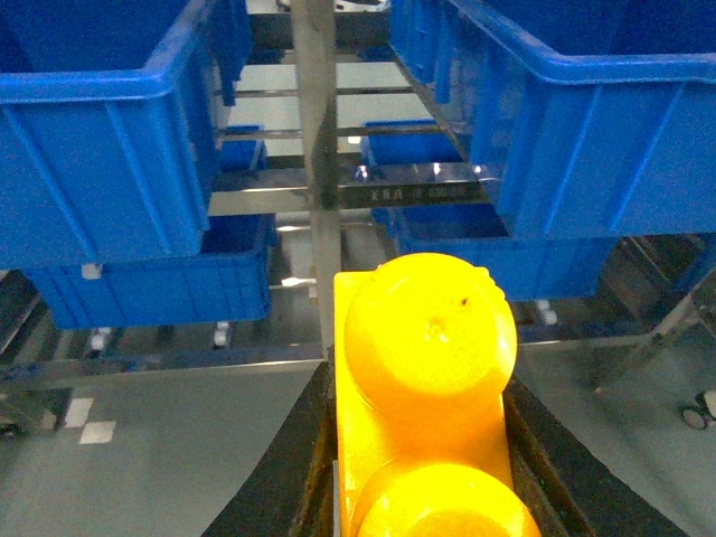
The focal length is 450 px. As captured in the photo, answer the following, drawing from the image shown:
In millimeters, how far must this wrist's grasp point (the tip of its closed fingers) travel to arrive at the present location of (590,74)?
324

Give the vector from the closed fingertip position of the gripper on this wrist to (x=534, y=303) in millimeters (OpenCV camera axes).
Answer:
(353, 33, 884)

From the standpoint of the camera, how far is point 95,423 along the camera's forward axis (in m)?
1.05

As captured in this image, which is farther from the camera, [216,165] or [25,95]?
[216,165]

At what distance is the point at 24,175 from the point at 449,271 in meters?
0.39

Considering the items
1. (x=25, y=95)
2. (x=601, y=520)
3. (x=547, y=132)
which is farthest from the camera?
(x=547, y=132)

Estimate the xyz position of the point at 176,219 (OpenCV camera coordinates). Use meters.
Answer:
(-0.168, -0.051, 0.398)

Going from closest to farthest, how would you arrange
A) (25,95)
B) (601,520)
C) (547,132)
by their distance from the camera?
1. (601,520)
2. (25,95)
3. (547,132)

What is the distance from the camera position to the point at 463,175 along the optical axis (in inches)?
21.98

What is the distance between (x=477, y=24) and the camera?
17.84 inches

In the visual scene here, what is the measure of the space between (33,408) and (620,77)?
118.1 cm

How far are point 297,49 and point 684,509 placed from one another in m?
1.12

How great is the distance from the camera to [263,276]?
0.88 metres

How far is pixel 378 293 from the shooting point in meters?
0.07

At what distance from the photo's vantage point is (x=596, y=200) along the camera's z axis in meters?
0.42

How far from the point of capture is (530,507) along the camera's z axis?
0.258 ft

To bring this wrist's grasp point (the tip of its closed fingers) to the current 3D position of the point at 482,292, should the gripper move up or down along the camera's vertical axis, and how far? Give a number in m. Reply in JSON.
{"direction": "up", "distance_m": 0.020}

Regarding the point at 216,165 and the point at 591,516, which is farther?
the point at 216,165

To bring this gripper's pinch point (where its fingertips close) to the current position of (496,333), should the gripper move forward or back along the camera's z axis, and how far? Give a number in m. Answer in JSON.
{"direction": "back", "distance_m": 0.028}

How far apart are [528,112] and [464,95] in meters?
0.19

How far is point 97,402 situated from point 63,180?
92.7 cm

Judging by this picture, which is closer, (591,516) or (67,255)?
(591,516)

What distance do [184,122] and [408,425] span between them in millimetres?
378

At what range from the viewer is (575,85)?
1.119ft

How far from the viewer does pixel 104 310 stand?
87.2cm

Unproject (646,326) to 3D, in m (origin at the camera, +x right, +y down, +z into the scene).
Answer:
(0.575, 0.100, 0.933)

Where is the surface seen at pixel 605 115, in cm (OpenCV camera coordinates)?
(19.1, -13.0, 36.1)
